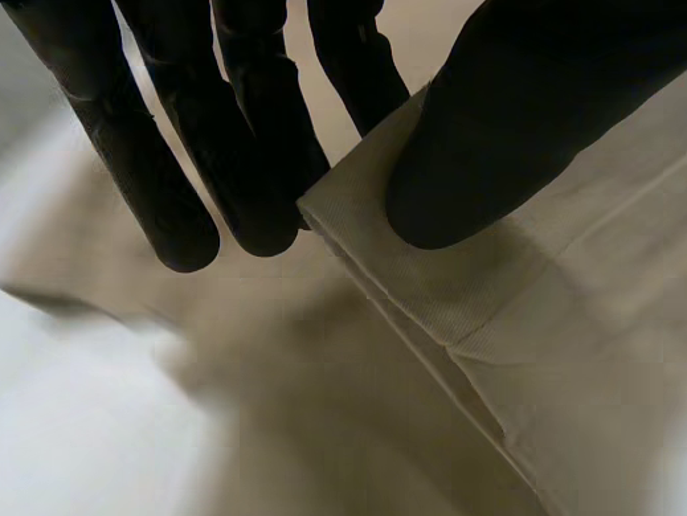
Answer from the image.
further back: the point at 19,125 or the point at 11,371: point at 19,125
the point at 127,404 depth (from camera) (mm): 280
which farther the point at 70,412 or the point at 58,331: point at 58,331
the point at 27,180 z-depth (mm): 504
depth at the point at 89,465 (mm): 262
